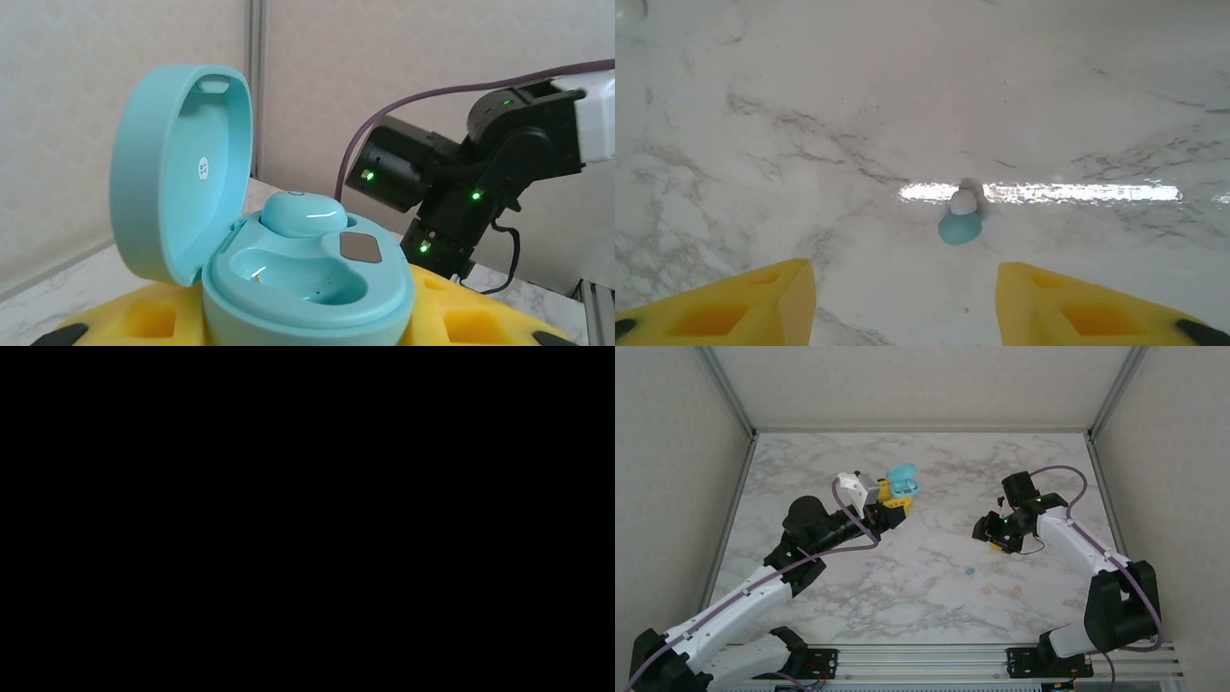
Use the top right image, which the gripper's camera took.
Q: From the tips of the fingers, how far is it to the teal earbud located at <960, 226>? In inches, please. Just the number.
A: 3.7
